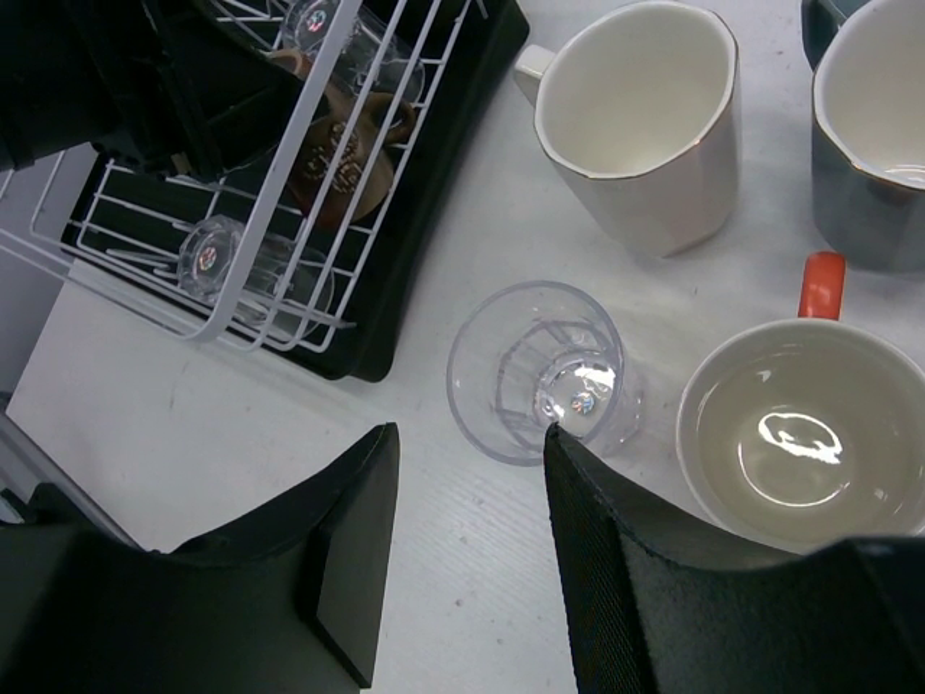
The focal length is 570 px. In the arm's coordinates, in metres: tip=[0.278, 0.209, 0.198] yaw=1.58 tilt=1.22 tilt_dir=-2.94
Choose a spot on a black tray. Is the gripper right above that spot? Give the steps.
Black tray: pixel (362, 350)
Spot straight below the gripper: (630, 476)
Gap right in the picture: about -0.148 m
Gap up in the picture: about 0.080 m
Picture right, in the arm's axes = (cos(yaw), sin(yaw)) = (cos(1.58), sin(1.58)) = (-0.009, 1.000)
Picture up, in the arm's axes = (-sin(yaw), cos(yaw)) = (-1.000, -0.009)
Move = gap right * picture right + gap up * picture up = -0.148 * (-0.009, 1.000) + 0.080 * (-1.000, -0.009) = (-0.079, -0.149) m
New position = tip + move = (0.278, 0.209) + (-0.079, -0.149) = (0.199, 0.060) m
Length of the move = sqrt((-0.079)^2 + (-0.149)^2) = 0.169 m
Lined up (within 0.02 m)? 0.169 >= 0.02, so no
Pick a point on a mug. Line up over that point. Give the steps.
Mug: pixel (633, 101)
Spot straight below the gripper: (630, 476)
Gap right in the picture: about 0.036 m
Gap up in the picture: about 0.166 m
Picture right, in the arm's axes = (cos(yaw), sin(yaw)) = (cos(1.58), sin(1.58)) = (-0.009, 1.000)
Picture up, in the arm's axes = (-sin(yaw), cos(yaw)) = (-1.000, -0.009)
Move = gap right * picture right + gap up * picture up = 0.036 * (-0.009, 1.000) + 0.166 * (-1.000, -0.009) = (-0.166, 0.035) m
New position = tip + move = (0.278, 0.209) + (-0.166, 0.035) = (0.112, 0.244) m
Length of the move = sqrt((-0.166)^2 + 0.035^2) = 0.170 m
Lined up to begin with (within 0.02 m)? 0.170 >= 0.02, so no
